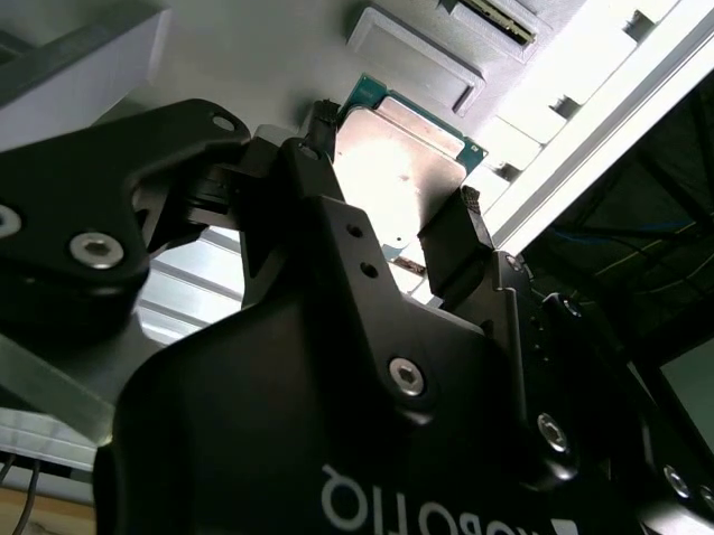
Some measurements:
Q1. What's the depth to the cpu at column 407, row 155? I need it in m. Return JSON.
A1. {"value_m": 0.148}

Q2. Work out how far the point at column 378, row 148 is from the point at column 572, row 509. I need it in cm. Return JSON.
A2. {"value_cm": 11.1}

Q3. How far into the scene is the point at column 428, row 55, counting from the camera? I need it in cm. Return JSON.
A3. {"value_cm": 18.1}

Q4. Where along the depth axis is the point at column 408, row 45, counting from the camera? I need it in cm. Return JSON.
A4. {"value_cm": 18.0}

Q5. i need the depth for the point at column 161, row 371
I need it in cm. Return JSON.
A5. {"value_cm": 6.1}

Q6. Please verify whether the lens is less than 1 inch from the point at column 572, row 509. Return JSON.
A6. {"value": false}

